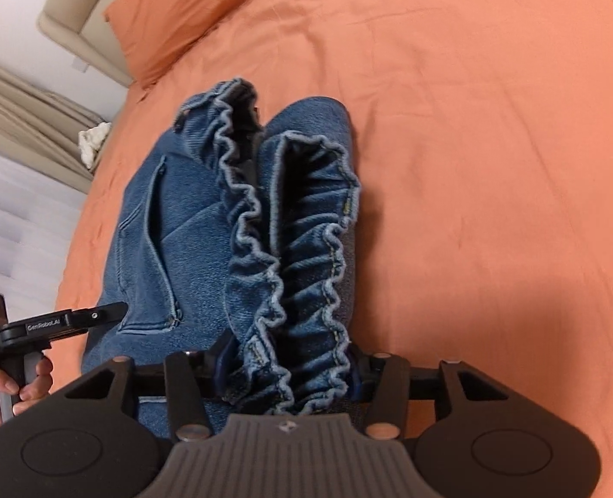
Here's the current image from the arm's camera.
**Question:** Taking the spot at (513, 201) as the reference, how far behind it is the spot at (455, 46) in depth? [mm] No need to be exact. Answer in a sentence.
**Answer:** I'd say 51 millimeters.

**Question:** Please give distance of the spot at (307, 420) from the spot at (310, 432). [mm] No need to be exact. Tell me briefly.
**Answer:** Looks like 4 millimeters.

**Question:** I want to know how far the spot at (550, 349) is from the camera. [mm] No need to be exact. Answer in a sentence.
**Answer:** That's 105 millimeters.

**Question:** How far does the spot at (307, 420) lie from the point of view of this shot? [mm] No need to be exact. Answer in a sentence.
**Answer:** The depth is 59 millimeters.

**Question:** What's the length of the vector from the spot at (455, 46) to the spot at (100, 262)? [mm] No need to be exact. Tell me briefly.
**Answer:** Just about 626 millimeters.

